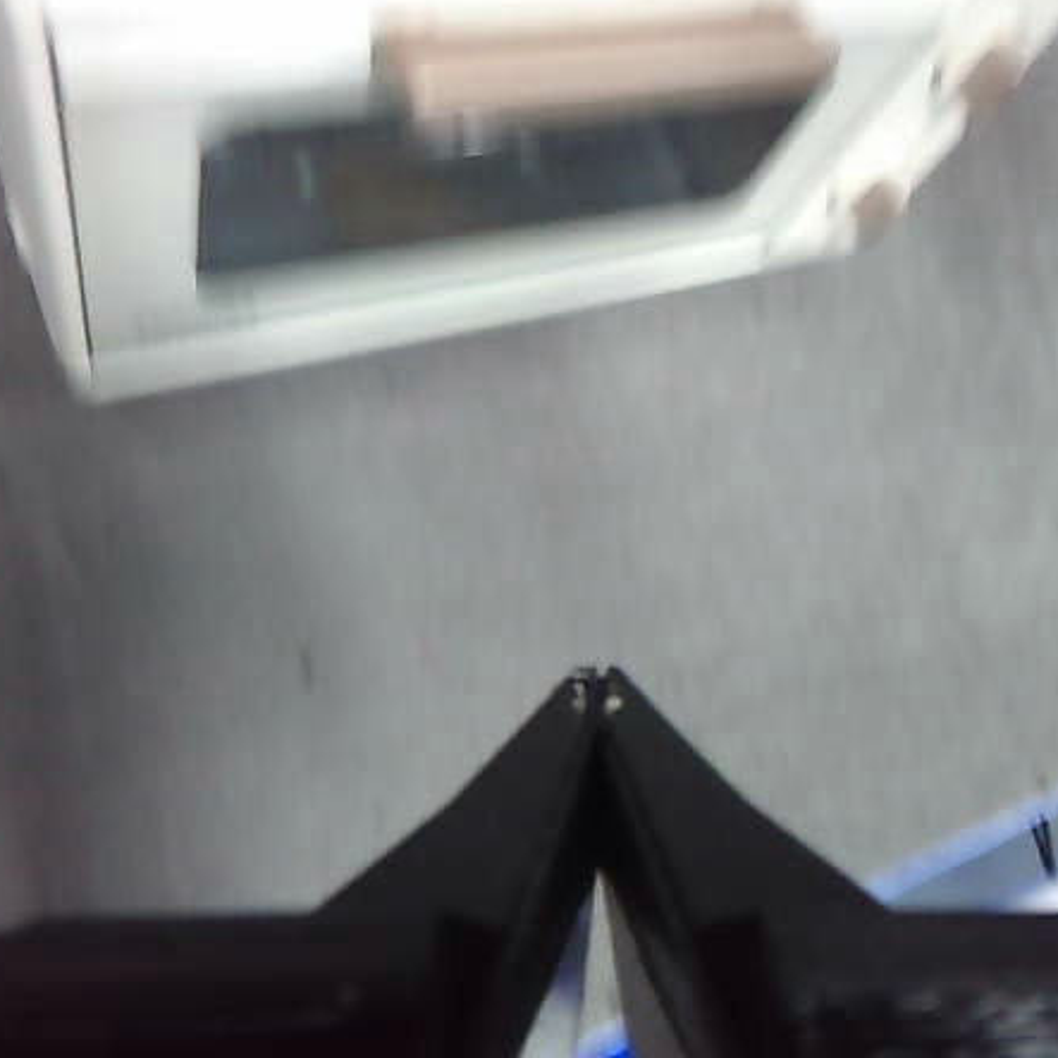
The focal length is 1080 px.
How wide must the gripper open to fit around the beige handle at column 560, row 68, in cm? Around 2.3 cm across.
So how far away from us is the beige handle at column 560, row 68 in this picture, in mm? It's 281 mm away.
